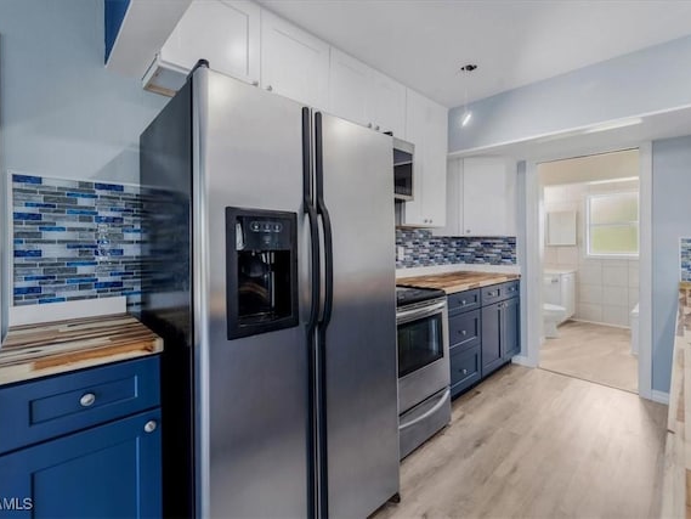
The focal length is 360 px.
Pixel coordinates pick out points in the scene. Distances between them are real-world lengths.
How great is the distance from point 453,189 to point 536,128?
954mm

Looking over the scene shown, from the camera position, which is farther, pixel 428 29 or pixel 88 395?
pixel 428 29

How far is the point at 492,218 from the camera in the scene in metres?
3.59

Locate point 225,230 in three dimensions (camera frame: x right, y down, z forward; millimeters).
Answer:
(-385, -93, 1140)

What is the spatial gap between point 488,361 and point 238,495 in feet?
8.41

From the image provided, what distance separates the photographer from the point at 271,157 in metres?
1.26

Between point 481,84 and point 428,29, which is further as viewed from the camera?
point 481,84

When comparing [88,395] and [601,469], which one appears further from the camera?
[601,469]

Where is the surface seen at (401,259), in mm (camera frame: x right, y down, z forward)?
(513, 0, 3351)

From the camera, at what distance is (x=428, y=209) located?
10.1ft

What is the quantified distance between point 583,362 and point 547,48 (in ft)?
9.83

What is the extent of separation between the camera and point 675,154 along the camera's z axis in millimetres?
2817

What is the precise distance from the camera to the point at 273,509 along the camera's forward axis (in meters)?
1.28

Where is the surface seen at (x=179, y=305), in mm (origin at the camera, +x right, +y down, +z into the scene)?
(-577, 160, 1234)

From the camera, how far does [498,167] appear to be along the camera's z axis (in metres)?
3.54

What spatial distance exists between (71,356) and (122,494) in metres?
0.49

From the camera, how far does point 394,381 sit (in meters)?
1.77

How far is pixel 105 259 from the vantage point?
171 cm

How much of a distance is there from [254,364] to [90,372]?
498 millimetres

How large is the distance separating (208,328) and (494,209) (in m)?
3.18

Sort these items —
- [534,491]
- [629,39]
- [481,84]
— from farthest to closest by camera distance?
[481,84] > [629,39] > [534,491]

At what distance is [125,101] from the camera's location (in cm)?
176

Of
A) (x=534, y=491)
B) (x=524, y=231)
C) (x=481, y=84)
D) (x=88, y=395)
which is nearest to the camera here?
(x=88, y=395)
